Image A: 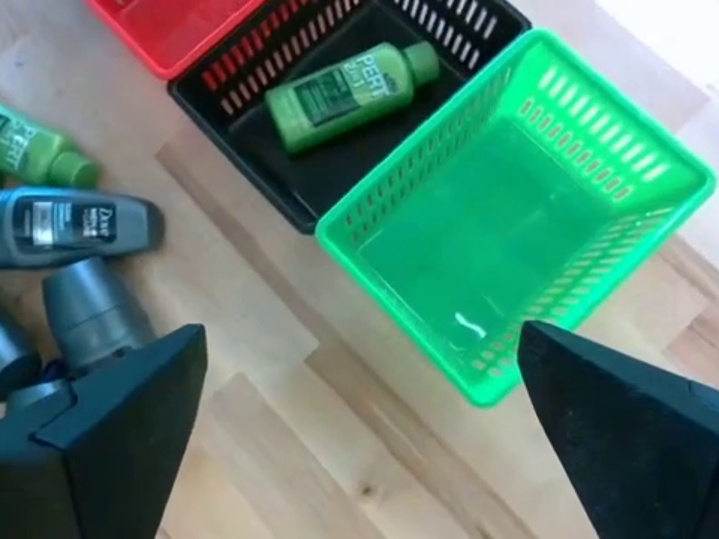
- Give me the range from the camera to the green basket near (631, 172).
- 25.8 cm
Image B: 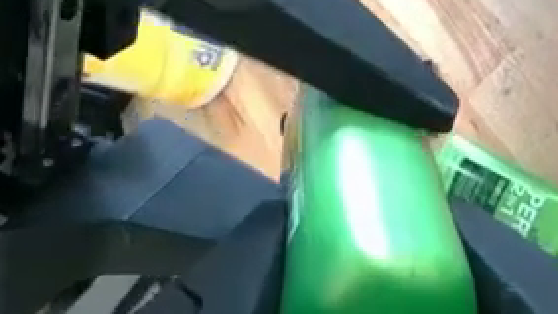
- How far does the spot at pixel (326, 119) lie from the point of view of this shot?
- 11.1 cm
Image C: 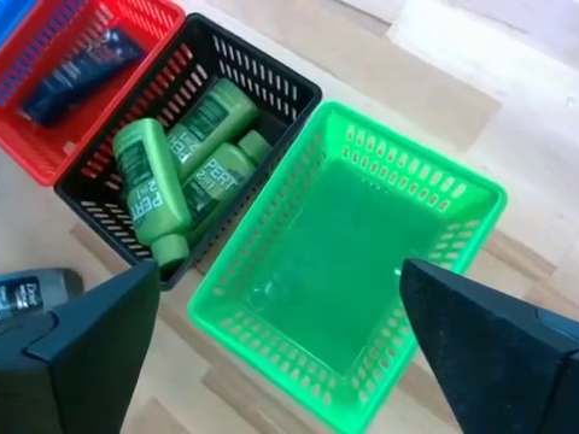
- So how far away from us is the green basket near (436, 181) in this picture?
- 23.7 cm
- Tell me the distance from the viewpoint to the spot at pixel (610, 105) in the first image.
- 23.8 cm
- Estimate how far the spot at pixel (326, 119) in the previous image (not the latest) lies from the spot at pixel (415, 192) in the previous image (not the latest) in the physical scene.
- 2.8 cm
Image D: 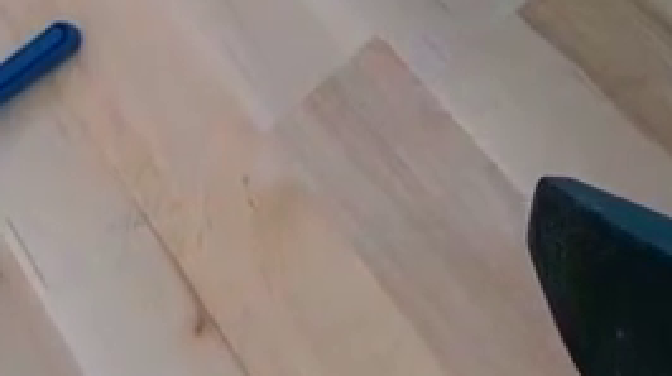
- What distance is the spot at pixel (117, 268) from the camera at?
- 24.8 cm
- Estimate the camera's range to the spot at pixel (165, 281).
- 24.4 cm
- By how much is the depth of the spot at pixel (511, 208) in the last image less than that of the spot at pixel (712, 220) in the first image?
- 6.2 cm
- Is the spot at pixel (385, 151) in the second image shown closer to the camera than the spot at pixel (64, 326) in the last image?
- yes
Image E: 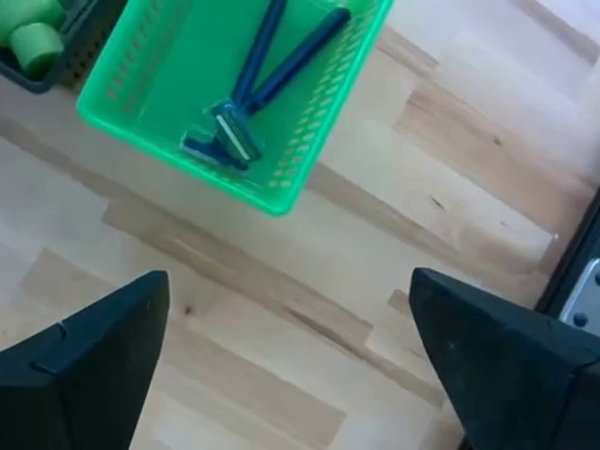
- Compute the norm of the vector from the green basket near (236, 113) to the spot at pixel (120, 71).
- 6.3 cm
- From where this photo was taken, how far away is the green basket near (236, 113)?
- 22.3 cm
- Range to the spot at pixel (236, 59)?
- 24.8 cm
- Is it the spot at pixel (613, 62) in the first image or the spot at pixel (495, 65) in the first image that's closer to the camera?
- the spot at pixel (495, 65) in the first image
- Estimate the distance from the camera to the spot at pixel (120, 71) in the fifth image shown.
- 19.6 cm
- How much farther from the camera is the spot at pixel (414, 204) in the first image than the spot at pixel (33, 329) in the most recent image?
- 5.7 cm
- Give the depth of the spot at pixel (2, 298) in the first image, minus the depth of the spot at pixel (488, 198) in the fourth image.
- 5.5 cm
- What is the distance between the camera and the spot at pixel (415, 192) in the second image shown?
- 8.7 cm
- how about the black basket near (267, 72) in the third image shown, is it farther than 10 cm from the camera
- yes
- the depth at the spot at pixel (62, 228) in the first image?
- 25.0 cm
